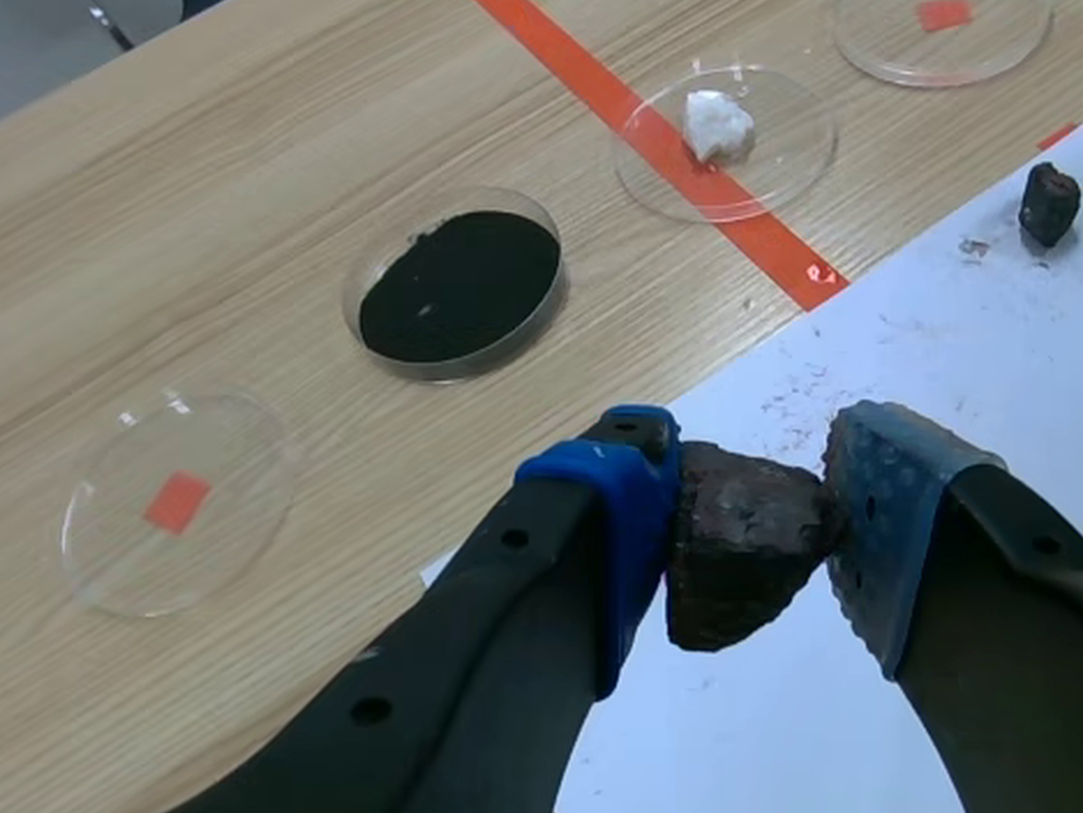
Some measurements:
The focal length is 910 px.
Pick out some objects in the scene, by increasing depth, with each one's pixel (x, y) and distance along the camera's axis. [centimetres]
clear petri dish: [185, 490]; 33.1 cm
black powder: [467, 282]; 35.6 cm
clear petri dish: [456, 285]; 35.7 cm
white cotton ball: [716, 130]; 36.3 cm
clear petri dish: [795, 146]; 36.8 cm

